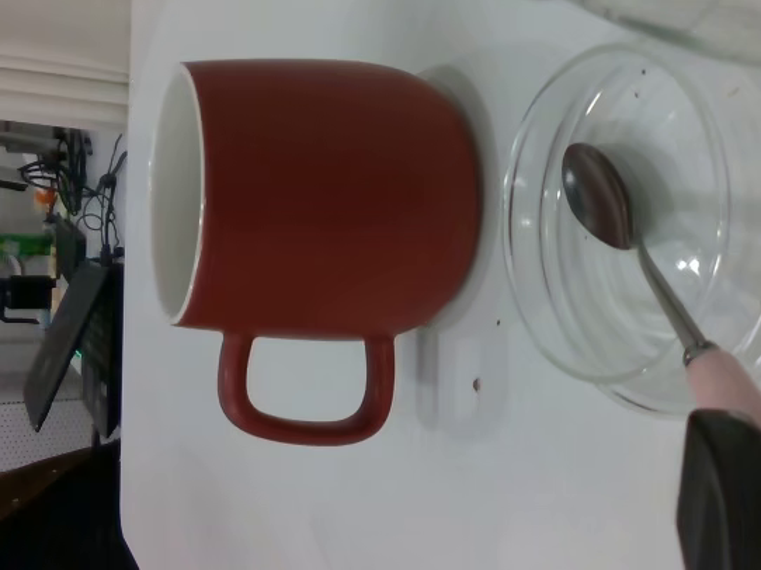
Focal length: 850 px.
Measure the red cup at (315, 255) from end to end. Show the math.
Physical size ≈ 12.3 cm
Endpoints: (315, 61), (315, 444)
Apparent size = 444 − 61 = 383 px
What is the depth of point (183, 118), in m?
0.274
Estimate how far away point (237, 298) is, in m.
0.241
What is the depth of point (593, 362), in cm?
22.6
